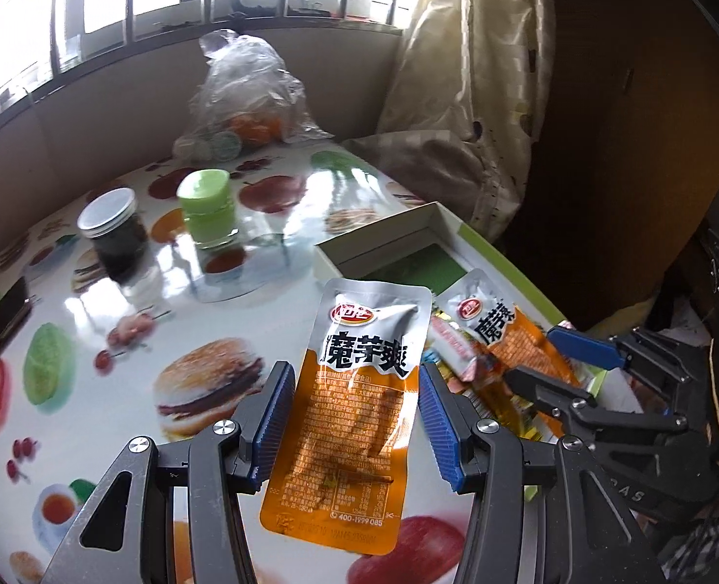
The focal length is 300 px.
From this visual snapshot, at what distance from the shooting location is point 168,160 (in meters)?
0.38

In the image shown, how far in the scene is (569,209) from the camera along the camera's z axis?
72.9cm

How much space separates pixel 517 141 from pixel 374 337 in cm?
60.9

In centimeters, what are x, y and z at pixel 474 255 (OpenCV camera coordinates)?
(11.6, -3.7, 28.4)

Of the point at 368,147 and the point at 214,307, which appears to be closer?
the point at 214,307

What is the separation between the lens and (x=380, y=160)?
23.35 inches

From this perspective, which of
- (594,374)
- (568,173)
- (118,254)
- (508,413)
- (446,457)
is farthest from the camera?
(568,173)

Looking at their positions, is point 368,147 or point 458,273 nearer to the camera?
point 458,273

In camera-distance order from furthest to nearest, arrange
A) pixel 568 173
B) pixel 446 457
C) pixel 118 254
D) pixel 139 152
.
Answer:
pixel 568 173 → pixel 139 152 → pixel 118 254 → pixel 446 457

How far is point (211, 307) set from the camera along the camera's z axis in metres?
0.23

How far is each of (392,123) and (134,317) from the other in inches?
25.11

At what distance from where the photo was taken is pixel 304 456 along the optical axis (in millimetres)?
100

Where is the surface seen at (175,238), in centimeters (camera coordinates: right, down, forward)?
(-19.5, -5.7, 27.2)

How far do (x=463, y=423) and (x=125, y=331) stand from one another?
260mm

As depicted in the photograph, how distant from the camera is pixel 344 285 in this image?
0.15 m

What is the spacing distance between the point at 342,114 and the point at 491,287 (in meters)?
0.57

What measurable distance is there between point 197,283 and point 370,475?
222mm

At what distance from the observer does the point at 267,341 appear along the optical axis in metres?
0.22

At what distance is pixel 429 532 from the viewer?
5.61 inches

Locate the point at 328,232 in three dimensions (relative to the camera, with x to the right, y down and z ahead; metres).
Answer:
(-0.032, -0.061, 0.301)

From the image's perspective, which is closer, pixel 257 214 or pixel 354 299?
pixel 354 299

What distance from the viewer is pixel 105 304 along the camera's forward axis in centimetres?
20.8

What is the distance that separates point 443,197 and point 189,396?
1.890ft
